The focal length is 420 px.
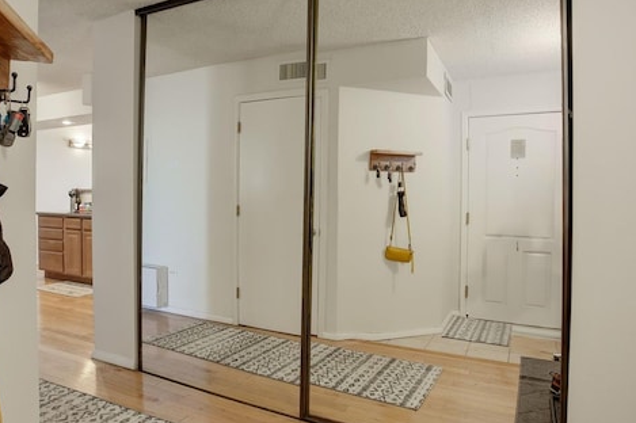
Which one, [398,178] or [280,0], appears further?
[398,178]

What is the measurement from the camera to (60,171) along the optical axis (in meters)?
6.63

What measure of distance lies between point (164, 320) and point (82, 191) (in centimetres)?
412

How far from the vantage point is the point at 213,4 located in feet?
9.04

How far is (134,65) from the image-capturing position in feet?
9.24

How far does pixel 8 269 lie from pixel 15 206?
352 mm

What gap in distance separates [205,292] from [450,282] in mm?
2019

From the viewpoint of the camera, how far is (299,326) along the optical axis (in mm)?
3266

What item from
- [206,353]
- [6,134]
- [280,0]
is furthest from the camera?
[206,353]

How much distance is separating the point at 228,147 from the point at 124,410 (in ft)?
6.80

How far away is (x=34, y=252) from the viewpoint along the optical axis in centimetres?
134

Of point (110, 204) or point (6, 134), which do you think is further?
point (110, 204)

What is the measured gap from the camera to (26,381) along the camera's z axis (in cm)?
134

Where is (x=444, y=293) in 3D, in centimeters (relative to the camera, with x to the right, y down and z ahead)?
(93, 61, 322)

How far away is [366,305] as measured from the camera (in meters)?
3.32

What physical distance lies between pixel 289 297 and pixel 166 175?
1493mm

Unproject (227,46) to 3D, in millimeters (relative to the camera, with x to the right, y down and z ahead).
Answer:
(-727, -1312, 3224)

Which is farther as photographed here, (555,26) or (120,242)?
(120,242)

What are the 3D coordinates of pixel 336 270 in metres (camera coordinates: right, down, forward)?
(0.14, 0.45, 3.26)

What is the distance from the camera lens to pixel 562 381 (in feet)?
6.11

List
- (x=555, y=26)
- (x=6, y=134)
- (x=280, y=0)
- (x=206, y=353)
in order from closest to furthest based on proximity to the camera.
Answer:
(x=6, y=134), (x=555, y=26), (x=280, y=0), (x=206, y=353)

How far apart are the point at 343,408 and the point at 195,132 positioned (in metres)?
2.47

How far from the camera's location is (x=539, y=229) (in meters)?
2.64
